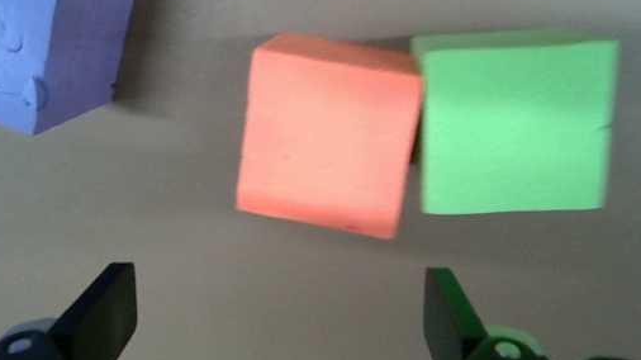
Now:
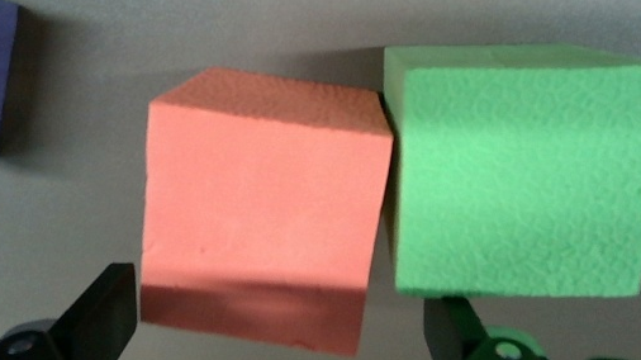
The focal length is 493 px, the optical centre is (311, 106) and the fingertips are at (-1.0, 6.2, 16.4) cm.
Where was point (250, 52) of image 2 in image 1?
[312, 23]
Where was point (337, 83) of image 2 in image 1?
[381, 47]
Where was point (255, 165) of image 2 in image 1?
[325, 95]
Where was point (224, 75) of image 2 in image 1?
[296, 37]
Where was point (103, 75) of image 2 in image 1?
[198, 38]
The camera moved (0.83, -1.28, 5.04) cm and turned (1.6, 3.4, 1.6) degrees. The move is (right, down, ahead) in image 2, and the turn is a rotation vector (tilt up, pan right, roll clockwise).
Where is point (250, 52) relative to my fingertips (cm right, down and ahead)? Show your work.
In image 1: (312, 23)
Lens distortion: small
Corrected for the turn = (312, 23) rotated by (-1.6, -3.4, -1.6) degrees = (281, 37)
Shift in x = 281 - 250 = 31 px
Pixels from centre = 281 - 311 = -30 px
Depth = (focal length · move right - pixels from centre · move ahead) / shift = (493 · 0.83 - (-30) · 5.04) / 31 = (409.19 - (-151.2)) / 31 = 560.39 / 31 = 18.1 cm
Right of the camera = (x - centre x) · depth / focal length = (250 - 311) · 18.1 / 493 = -2.2 cm
Down from the camera = (y - centre y) · depth / focal length = (52 - 106) · 18.1 / 493 = -2.0 cm
From the fingertips = (right, down, depth) - fingertips = (-2.2, -2.0, 18.1) - (-1.0, 6.2, 16.4) = (-1.2, -8.2, 1.7) cm
Between the fingers? no
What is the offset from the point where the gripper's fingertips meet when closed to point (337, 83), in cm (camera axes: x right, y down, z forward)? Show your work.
In image 1: (381, 47)
Lens distortion: small
Corrected for the turn = (381, 47) rotated by (-1.6, -3.4, -1.6) degrees = (350, 60)
Shift in y = 60 - 83 = -23 px
Pixels from centre = 60 - 106 = -46 px
Depth = (focal length · move down - pixels from centre · move ahead) / shift = (493 · (-1.28) - (-46) · 5.04) / (-23) = (-631.04 - (-231.84)) / (-23) = -399.2 / (-23) = 17.4 cm
Right of the camera = (x - centre x) · depth / focal length = (337 - 311) · 17.4 / 493 = 0.9 cm
Down from the camera = (y - centre y) · depth / focal length = (83 - 106) · 17.4 / 493 = -0.8 cm
From the fingertips = (right, down, depth) - fingertips = (0.9, -0.8, 17.4) - (-1.0, 6.2, 16.4) = (1.9, -7.0, 1.0) cm
Between the fingers? no
